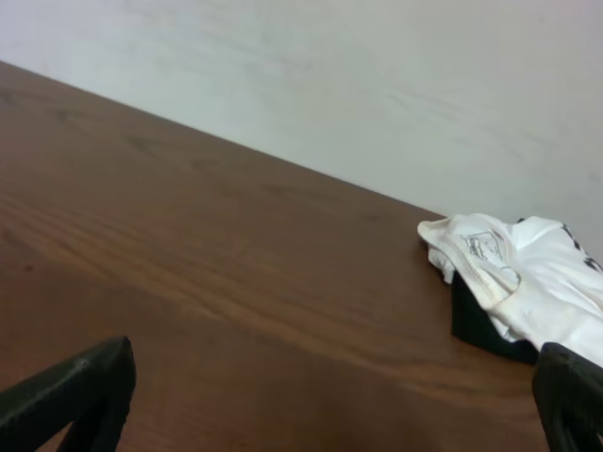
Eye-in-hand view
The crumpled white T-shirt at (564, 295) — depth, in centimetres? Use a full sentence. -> Looking through the camera, the crumpled white T-shirt at (564, 295) is about 37.5 centimetres away.
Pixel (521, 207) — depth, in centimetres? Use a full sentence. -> Looking through the camera, pixel (521, 207) is about 56.9 centimetres away.
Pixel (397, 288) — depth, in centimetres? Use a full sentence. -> Looking through the camera, pixel (397, 288) is about 42.1 centimetres away.
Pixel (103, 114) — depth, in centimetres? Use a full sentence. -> Looking through the camera, pixel (103, 114) is about 59.9 centimetres away.
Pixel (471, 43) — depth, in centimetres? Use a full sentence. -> Looking through the camera, pixel (471, 43) is about 49.4 centimetres away.
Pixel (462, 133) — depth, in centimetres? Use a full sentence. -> Looking through the camera, pixel (462, 133) is about 54.5 centimetres away.
